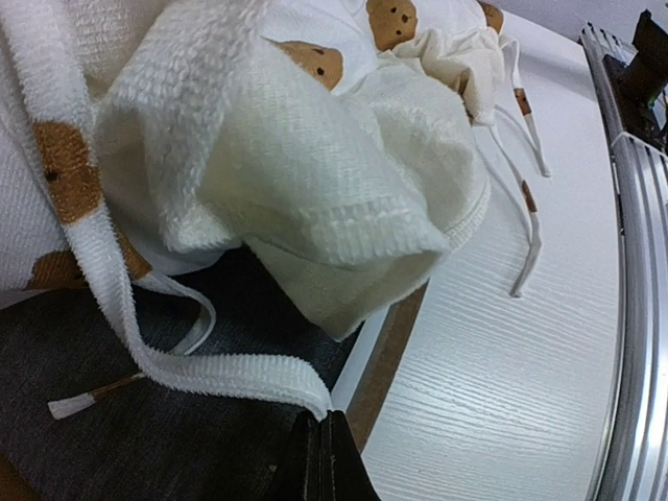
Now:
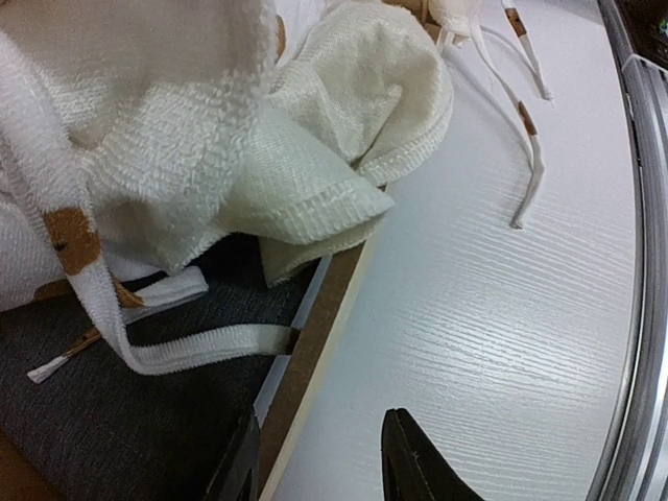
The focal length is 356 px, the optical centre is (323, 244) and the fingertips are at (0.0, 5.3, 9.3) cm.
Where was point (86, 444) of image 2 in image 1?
[119, 492]
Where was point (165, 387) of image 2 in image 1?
[208, 440]
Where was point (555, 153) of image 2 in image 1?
[551, 226]
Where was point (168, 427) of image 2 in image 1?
[210, 478]
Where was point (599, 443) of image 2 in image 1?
[584, 485]
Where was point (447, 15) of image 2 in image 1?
[479, 108]
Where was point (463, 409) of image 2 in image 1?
[467, 458]
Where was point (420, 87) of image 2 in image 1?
[460, 173]
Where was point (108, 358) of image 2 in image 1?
[144, 408]
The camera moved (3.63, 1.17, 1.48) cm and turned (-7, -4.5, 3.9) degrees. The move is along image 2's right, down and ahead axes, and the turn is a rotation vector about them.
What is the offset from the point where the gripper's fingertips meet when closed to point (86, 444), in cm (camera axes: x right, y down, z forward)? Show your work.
In image 1: (119, 492)
Lens distortion: too large to triangulate
Depth by eye: about 13.5 cm
Right of the camera: about -12.3 cm
Down from the camera: about 10.3 cm
Offset = (right, down, depth) - fingertips = (-12.3, 10.3, 13.5) - (0.0, 5.3, 9.3) = (-12.3, 5.0, 4.2) cm
If I closed now, would that point be between the fingertips? no
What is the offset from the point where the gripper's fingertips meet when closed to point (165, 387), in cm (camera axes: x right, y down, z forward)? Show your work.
In image 1: (208, 440)
Lens distortion: large, but it mostly cancels out here
Without the rotation = (208, 440) rotated by (7, 4.5, -3.9) degrees = (255, 389)
Disparity in x = 255 - 165 = 90 px
Pixels from centre = 255 - 323 = -68 px
Depth = (focal length * move right - pixels from centre * move ahead) / disparity = (356 * 3.63 - (-68) * 1.48) / 90 = (1292.28 - (-100.64)) / 90 = 1392.92 / 90 = 15.5 cm
Right of the camera: about -7.9 cm
Down from the camera: about 7.1 cm
Offset = (right, down, depth) - fingertips = (-7.9, 7.1, 15.5) - (0.0, 5.3, 9.3) = (-7.9, 1.8, 6.2) cm
If I closed now, would that point be between the fingertips? no
